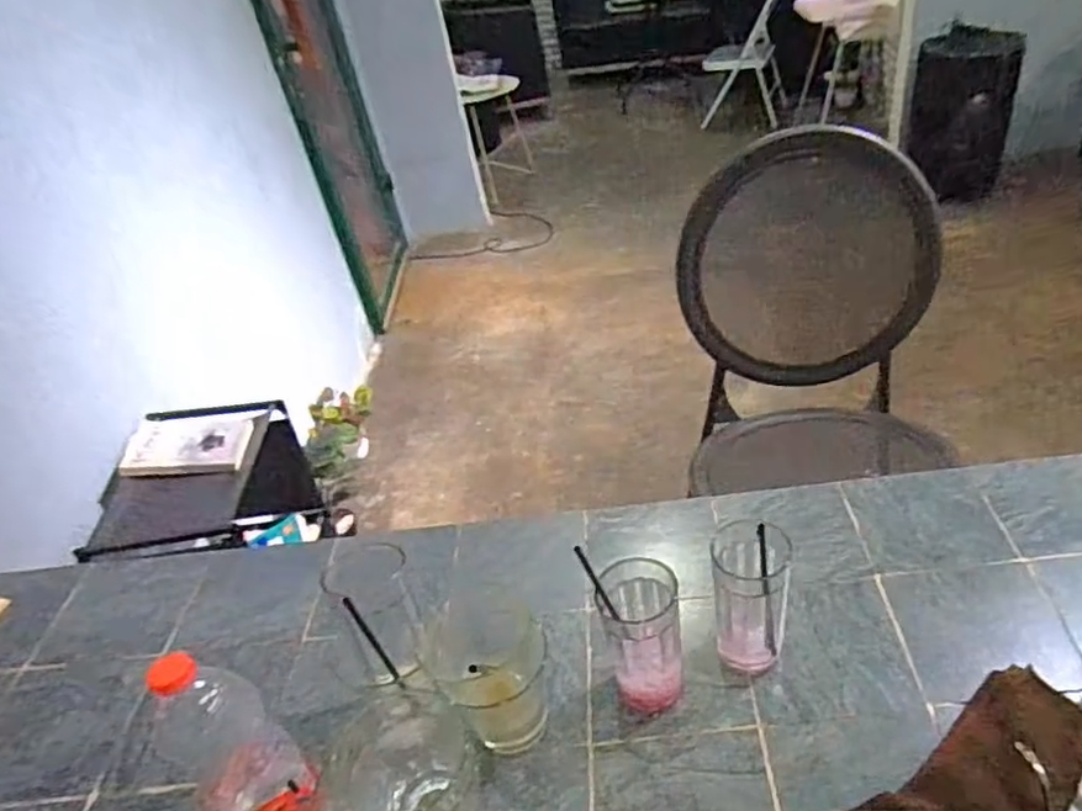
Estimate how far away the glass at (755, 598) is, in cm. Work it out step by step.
Edge pixels: (750, 521), (750, 676)
Physical size: about 13.7 cm
Apparent size = 676 - 521 = 155 px
Focal length: about 740 px
Distance = focal length * physical size / apparent size = 740 * 13.7 / 155 = 65.4 cm
